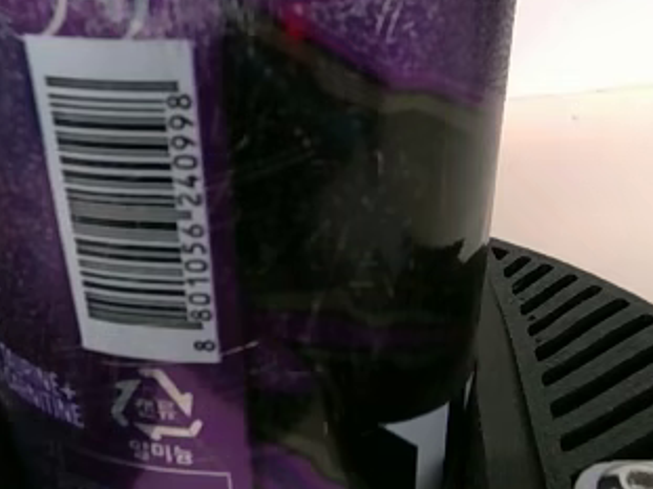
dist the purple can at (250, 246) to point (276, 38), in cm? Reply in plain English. The purple can at (250, 246) and point (276, 38) are 1.8 cm apart.
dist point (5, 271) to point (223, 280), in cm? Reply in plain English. Point (5, 271) and point (223, 280) are 2.2 cm apart.
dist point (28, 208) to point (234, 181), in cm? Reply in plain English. Point (28, 208) and point (234, 181) are 1.9 cm apart.
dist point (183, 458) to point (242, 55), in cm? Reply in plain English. Point (183, 458) and point (242, 55) are 4.0 cm apart.
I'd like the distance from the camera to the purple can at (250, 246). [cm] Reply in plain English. The purple can at (250, 246) is at a depth of 6.8 cm.
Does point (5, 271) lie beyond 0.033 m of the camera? Yes.
